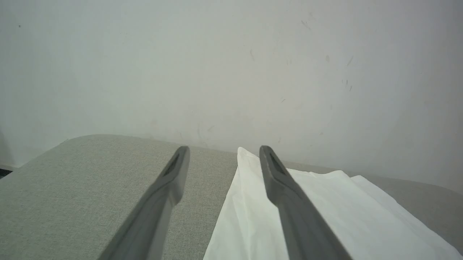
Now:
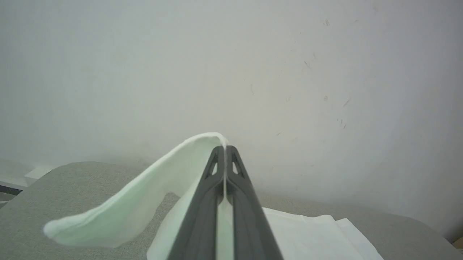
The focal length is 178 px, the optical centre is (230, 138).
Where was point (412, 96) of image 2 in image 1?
[419, 50]
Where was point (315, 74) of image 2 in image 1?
[314, 35]
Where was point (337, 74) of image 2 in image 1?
[337, 32]
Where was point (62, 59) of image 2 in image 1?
[72, 44]
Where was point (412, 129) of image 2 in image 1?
[424, 86]
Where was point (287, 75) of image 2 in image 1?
[286, 38]
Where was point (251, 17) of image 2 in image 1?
out of view
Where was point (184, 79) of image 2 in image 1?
[185, 52]
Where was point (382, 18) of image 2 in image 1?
out of view
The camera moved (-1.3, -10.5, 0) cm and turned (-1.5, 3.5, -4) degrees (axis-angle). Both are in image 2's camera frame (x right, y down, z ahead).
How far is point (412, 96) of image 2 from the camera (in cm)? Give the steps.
Same point in image 1: (419, 50)
Lens distortion: too large to triangulate
Depth ≈ 50.5 cm
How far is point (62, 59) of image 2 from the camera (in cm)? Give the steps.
Same point in image 1: (72, 44)
Lens distortion: too large to triangulate
Depth ≈ 45.0 cm
